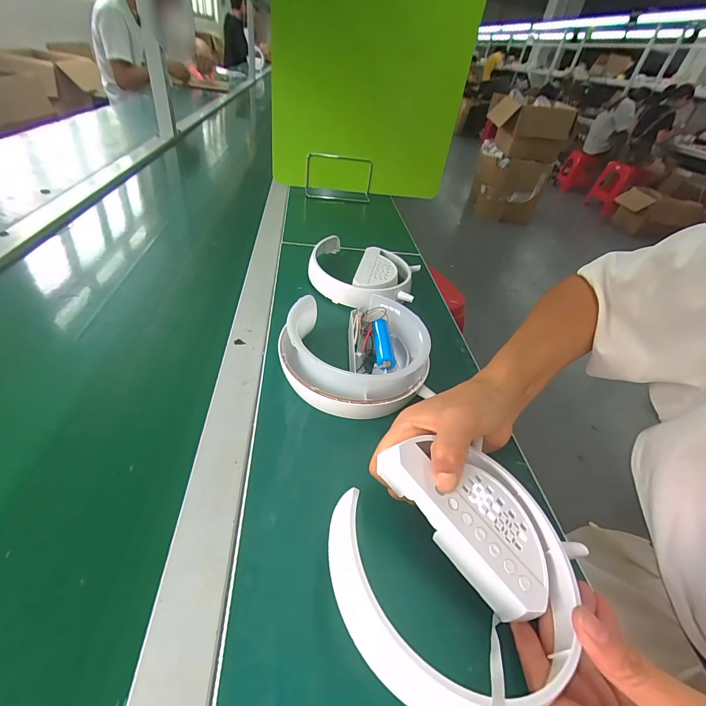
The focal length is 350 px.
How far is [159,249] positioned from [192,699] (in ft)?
4.238

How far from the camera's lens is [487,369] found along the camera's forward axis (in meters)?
0.291

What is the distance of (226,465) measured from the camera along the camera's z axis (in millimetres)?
280

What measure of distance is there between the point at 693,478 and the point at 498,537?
0.465ft

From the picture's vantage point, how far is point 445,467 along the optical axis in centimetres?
21.8

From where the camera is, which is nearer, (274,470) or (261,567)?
(261,567)

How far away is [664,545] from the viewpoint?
0.838 ft

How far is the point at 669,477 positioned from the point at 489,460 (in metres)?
0.125

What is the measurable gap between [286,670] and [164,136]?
1.299m

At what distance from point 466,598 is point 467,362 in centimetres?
24.8

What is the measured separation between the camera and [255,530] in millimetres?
247

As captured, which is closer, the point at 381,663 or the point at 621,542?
the point at 381,663

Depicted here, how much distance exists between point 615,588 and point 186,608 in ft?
1.177

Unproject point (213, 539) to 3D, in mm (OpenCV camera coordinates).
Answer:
(-94, 126, 236)

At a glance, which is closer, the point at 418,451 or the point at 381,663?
the point at 381,663

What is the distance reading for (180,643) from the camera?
0.633 feet

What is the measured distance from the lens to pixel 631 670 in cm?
16.9

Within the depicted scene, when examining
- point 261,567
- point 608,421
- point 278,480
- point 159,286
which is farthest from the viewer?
point 608,421

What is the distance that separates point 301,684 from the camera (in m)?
0.190

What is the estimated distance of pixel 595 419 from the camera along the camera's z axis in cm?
144.1

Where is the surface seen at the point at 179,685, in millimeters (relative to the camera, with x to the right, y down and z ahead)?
(-90, 172, 182)

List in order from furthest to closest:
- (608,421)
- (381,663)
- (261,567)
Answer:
(608,421) > (261,567) > (381,663)

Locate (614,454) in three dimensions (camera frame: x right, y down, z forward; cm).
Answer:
(97.3, 37.9, 130.5)
